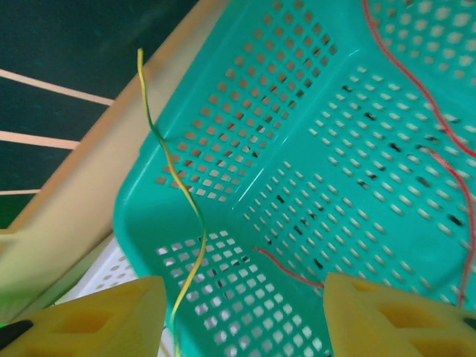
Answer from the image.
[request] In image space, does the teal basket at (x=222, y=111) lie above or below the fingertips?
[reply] above
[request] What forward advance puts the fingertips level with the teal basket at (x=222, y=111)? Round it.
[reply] approx. 6 inches
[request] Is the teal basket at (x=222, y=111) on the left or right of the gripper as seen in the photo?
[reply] left
